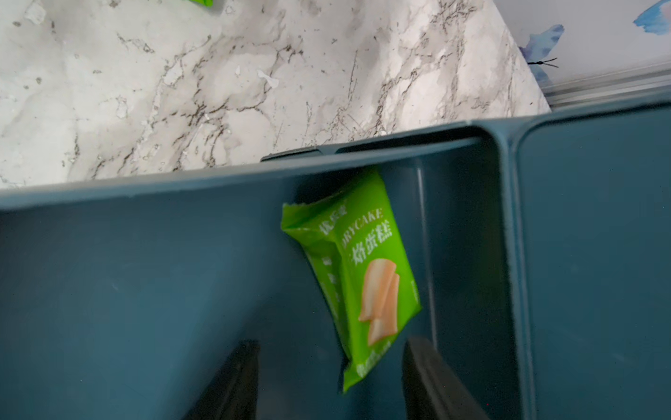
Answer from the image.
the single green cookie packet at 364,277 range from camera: 12.5 centimetres
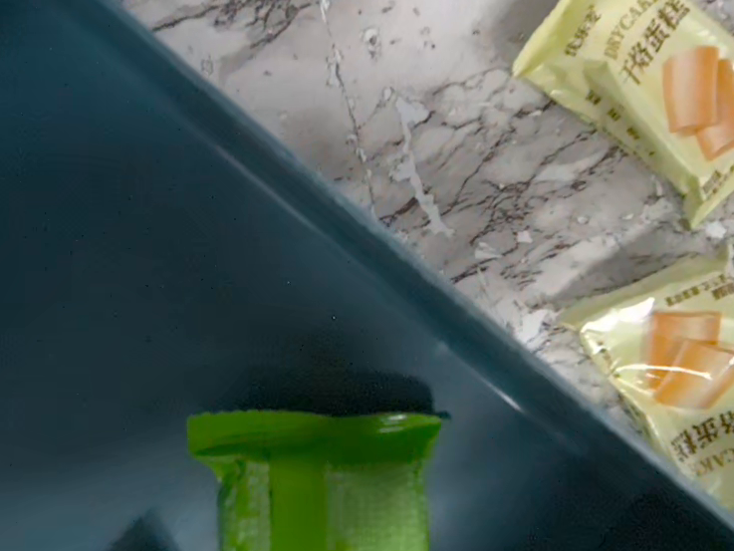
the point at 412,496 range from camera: 15.0 centimetres
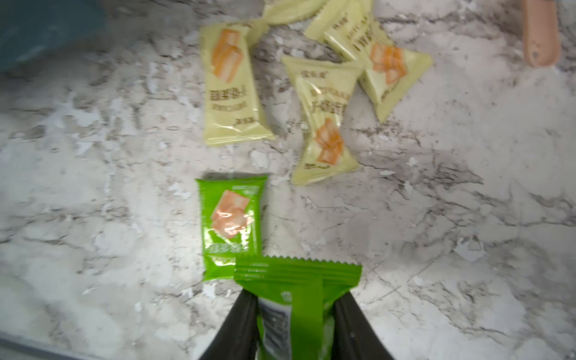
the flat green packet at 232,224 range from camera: 14.6 centimetres
